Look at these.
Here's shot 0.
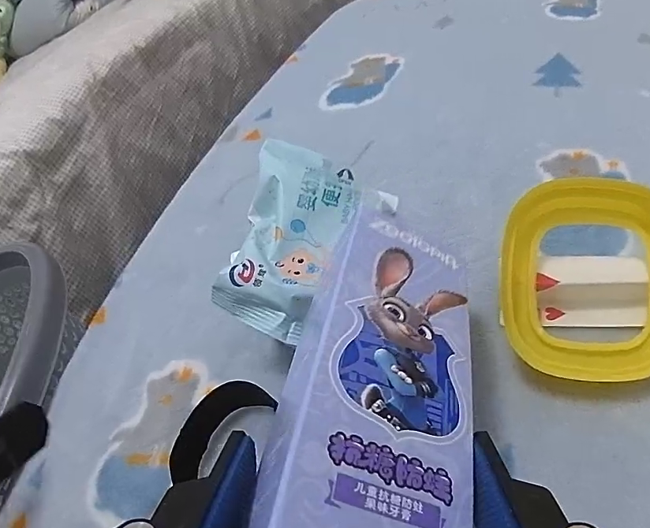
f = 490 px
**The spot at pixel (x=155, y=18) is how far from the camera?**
24.7 in.

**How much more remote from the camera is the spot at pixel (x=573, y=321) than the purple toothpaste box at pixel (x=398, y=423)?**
2.7 in.

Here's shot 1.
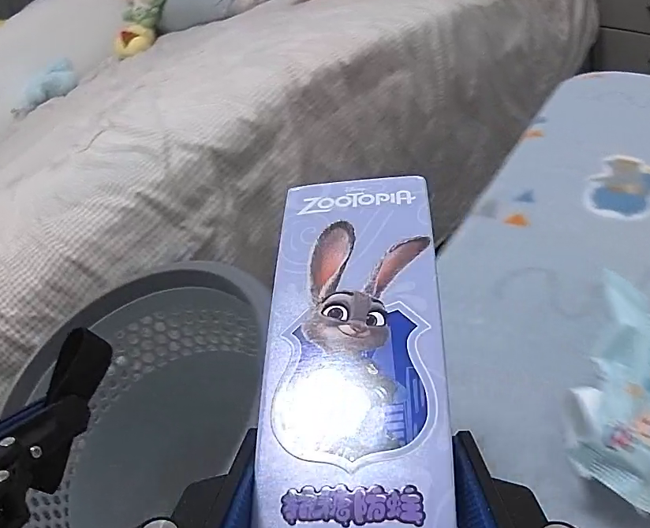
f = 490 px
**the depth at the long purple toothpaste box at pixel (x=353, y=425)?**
4.0 in.

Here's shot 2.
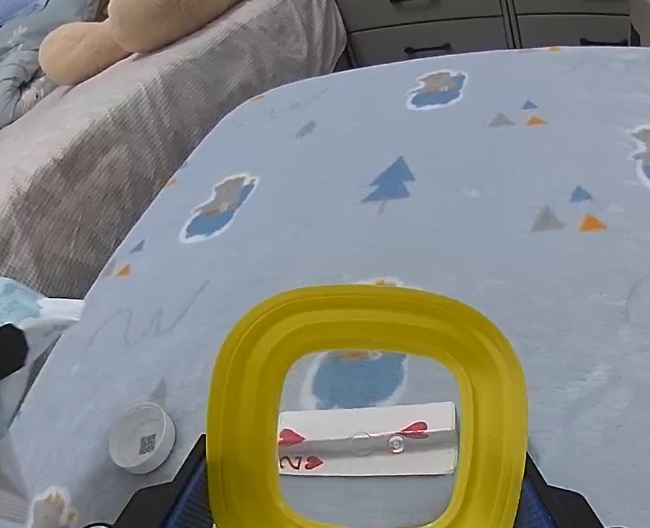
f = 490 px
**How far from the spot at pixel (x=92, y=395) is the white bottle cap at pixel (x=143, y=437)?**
2.7 in.

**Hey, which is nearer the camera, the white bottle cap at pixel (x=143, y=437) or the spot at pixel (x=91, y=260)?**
The white bottle cap at pixel (x=143, y=437).

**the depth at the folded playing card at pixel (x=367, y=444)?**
7.4 in.

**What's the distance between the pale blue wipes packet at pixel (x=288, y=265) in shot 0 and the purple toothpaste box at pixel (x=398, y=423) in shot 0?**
3.8 in.

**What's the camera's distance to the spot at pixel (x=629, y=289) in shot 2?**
8.2 in.

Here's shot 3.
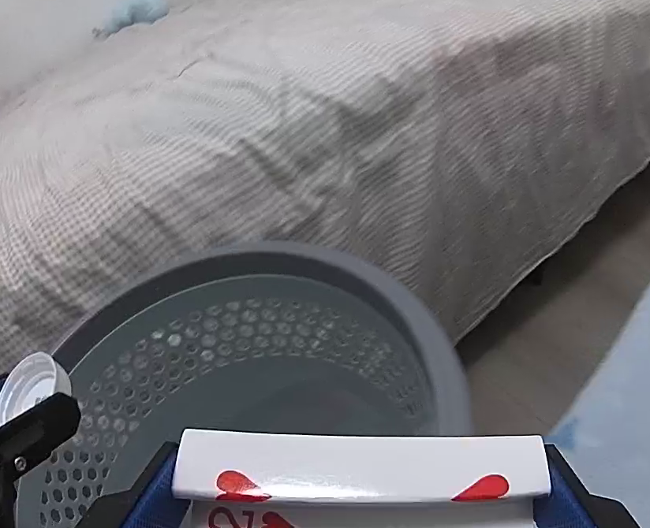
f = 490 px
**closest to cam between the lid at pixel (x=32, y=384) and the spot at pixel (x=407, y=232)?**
The lid at pixel (x=32, y=384).

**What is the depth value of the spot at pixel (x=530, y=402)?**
25.5 in.

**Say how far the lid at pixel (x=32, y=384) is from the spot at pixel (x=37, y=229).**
8.5 in.

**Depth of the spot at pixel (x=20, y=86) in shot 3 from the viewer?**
52.3 in.

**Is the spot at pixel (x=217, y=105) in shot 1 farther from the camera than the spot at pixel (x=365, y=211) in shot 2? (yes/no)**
Yes.

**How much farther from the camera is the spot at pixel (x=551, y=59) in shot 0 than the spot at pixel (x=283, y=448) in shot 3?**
8.1 in.

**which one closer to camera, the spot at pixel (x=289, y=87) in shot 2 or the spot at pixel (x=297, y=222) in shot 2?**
The spot at pixel (x=297, y=222) in shot 2.

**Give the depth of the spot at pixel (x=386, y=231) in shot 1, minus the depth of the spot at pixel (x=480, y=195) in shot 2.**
-6.5 in.

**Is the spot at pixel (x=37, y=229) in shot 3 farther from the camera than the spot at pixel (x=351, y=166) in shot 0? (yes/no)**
Yes.

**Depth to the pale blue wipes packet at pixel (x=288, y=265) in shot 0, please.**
7.4 in.

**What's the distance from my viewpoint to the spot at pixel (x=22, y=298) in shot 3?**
12.8 in.

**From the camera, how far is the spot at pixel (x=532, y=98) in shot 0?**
11.0 in.

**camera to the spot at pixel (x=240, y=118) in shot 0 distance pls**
15.1 in.

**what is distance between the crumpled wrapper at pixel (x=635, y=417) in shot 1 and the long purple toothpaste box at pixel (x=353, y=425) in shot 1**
5.0 in.

